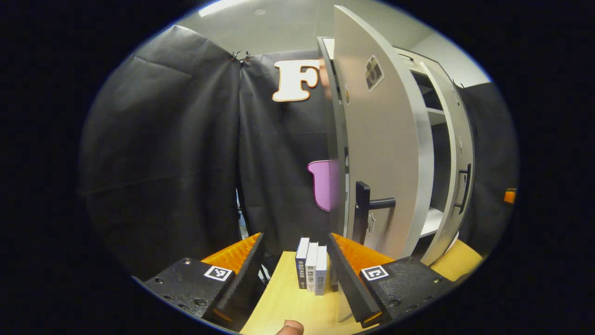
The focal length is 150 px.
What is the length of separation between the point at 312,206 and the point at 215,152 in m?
0.54

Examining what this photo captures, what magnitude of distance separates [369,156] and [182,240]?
51.2cm

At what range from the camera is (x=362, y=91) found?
0.17 meters

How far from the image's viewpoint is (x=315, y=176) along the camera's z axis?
2.343 ft

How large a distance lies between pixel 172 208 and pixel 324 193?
0.64 meters

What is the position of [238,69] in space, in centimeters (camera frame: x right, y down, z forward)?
(-33.0, -64.5, 60.5)

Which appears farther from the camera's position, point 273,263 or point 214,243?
point 273,263

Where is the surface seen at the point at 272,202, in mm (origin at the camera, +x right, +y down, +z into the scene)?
(-126, 194, 751)

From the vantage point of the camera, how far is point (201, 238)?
37.2 centimetres

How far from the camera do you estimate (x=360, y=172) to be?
236 millimetres

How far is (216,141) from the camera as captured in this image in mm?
509

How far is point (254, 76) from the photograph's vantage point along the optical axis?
25.34 inches

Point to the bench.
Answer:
(302, 307)

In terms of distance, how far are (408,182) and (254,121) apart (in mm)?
717

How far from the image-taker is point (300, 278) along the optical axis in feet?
1.52

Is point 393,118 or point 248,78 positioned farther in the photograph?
point 248,78

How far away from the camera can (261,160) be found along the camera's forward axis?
28.14 inches

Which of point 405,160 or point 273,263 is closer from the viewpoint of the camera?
point 405,160
